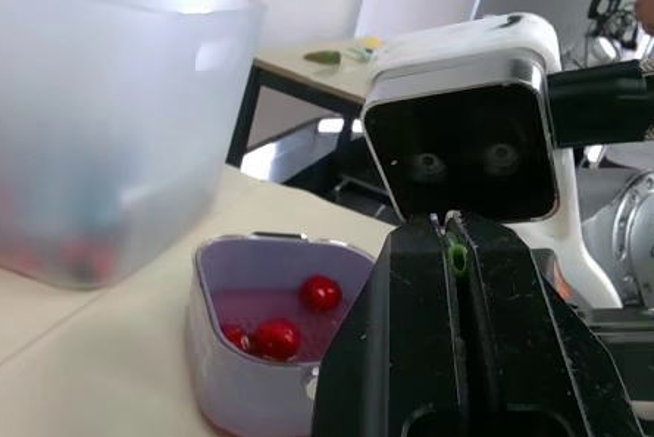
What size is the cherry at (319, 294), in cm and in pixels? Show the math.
Physical span ≈ 3.2 cm
Edge pixels: (300, 294), (341, 294)
Span in pixels = 341 - 300 = 41 px
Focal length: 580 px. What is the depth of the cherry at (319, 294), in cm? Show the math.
Depth = focal length * physical span / span in pixels = 580 * 3.2 / 41 = 45.3 cm
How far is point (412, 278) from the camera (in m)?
0.071
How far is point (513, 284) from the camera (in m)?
0.070
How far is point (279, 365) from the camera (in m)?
0.322
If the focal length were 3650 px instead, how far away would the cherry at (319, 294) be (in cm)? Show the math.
Depth = focal length * physical span / span in pixels = 3650 * 3.2 / 41 = 284.9 cm
